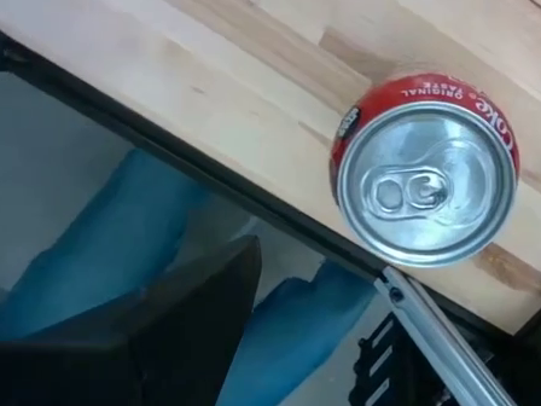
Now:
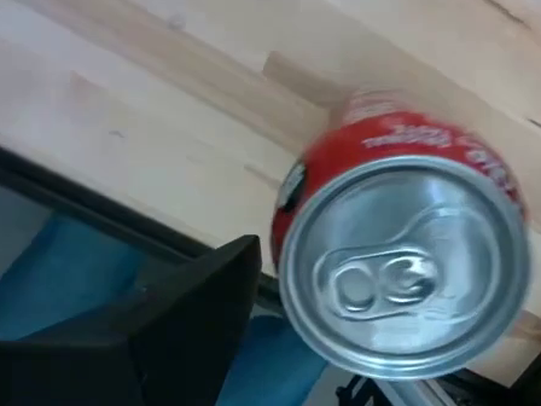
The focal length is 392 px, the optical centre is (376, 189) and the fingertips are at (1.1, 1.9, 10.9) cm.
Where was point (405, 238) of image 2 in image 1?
[426, 161]
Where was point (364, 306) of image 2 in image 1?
[394, 209]
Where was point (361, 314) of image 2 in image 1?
[391, 215]
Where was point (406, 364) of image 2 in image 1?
[420, 257]
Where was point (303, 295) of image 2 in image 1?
[352, 199]
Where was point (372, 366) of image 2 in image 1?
[396, 256]
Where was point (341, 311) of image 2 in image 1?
[377, 211]
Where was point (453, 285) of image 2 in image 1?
[458, 198]
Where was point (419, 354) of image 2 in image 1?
[431, 251]
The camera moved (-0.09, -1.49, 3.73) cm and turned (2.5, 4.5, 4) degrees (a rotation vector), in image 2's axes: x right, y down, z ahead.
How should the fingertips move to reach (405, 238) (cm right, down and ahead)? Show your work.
Same point in image 1: (426, 161)
Lens distortion: small
Corrected for the turn = (426, 161) rotated by (-2.5, -4.5, -4) degrees = (393, 176)
Parallax in y = 176 - 238 = -62 px
Pixels from centre = 176 - 189 = -13 px
Depth = (focal length · move down - pixels from centre · move ahead) / parallax = (392 · (-1.49) - (-13) · 3.73) / (-62) = (-584.08 - (-48.49)) / (-62) = -535.59 / (-62) = 8.6 cm
Right of the camera = (x - centre x) · depth / focal length = (405 - 376) · 8.6 / 392 = 0.6 cm
Down from the camera = (y - centre y) · depth / focal length = (238 - 189) · 8.6 / 392 = 1.1 cm
Offset = (right, down, depth) - fingertips = (0.6, 1.1, 8.6) - (1.1, 1.9, 10.9) = (-0.5, -0.8, -2.3) cm
Between the fingers? maybe
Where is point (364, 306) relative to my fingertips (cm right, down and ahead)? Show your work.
Same point in image 1: (394, 209)
Lens distortion: small
Corrected for the turn = (394, 209) rotated by (-2.5, -4.5, -4) degrees = (365, 226)
Parallax in y = 226 - 306 = -80 px
Pixels from centre = 226 - 189 = 37 px
Depth = (focal length · move down - pixels from centre · move ahead) / parallax = (392 · (-1.49) - 37 · 3.73) / (-80) = (-584.08 - 138.01) / (-80) = -722.09 / (-80) = 9.0 cm
Right of the camera = (x - centre x) · depth / focal length = (364 - 376) · 9.0 / 392 = -0.3 cm
Down from the camera = (y - centre y) · depth / focal length = (306 - 189) · 9.0 / 392 = 2.7 cm
Offset = (right, down, depth) - fingertips = (-0.3, 2.7, 9.0) - (1.1, 1.9, 10.9) = (-1.4, 0.8, -1.9) cm
Between the fingers? yes
